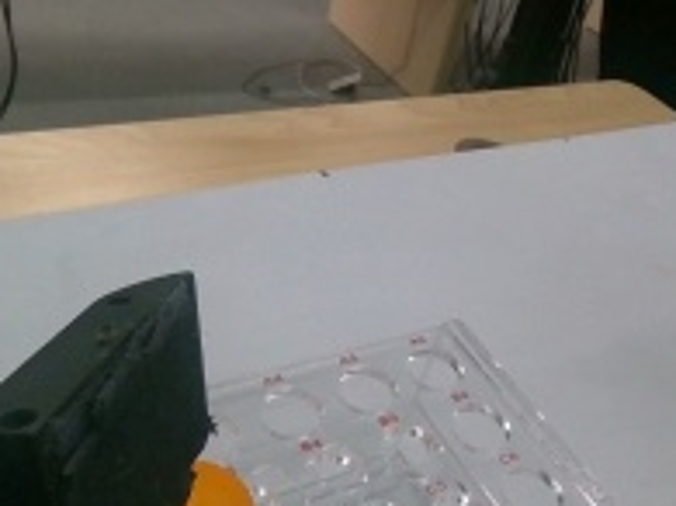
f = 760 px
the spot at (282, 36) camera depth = 228.3 cm
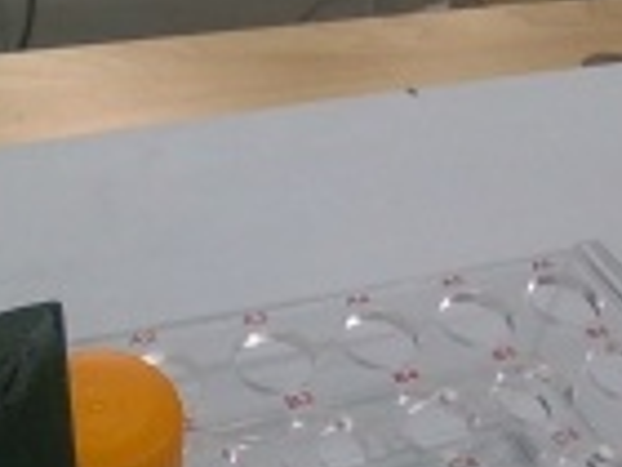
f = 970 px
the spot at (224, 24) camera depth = 197.1 cm
